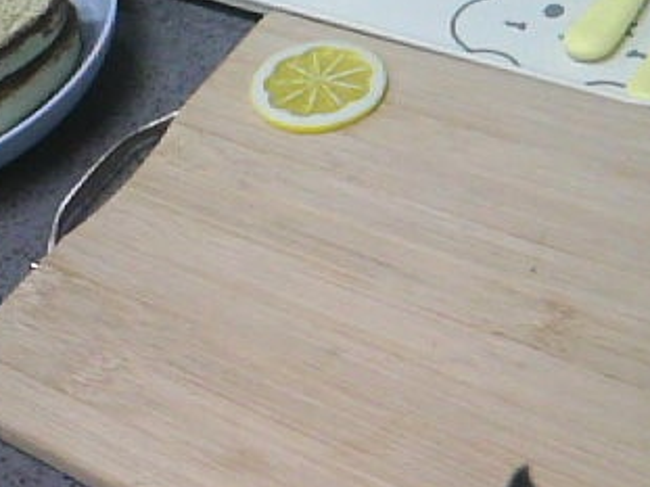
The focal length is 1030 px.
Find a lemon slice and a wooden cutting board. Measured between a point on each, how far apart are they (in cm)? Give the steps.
Lemon slice: at (318, 86), depth ≈ 43.8 cm
Wooden cutting board: at (304, 348), depth ≈ 35.8 cm
Offset in the image plane ≈ 10.9 cm
Depth offset = 43.8 − 35.8 = 8.0 cm
Distance = √(offset in the image plane² + depth offset²) = √(10.9² + 8.0²) = 13.5 cm
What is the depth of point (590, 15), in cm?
46.0
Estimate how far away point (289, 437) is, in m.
0.337
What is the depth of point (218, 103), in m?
0.446
